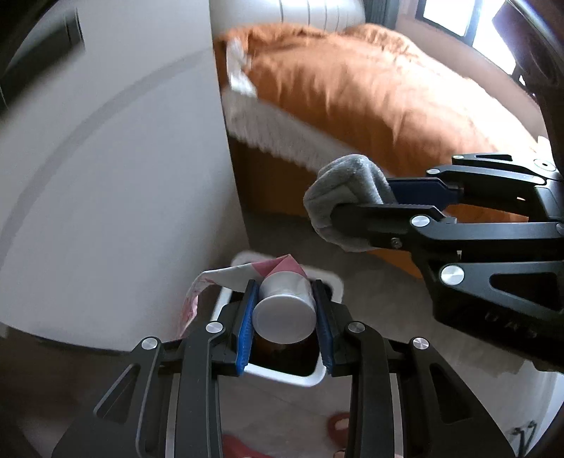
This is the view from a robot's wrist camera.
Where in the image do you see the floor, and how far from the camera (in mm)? [384, 292], 585 millimeters
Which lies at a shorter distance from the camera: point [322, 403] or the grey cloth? the grey cloth
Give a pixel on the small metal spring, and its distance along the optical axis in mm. I can't see the small metal spring here.
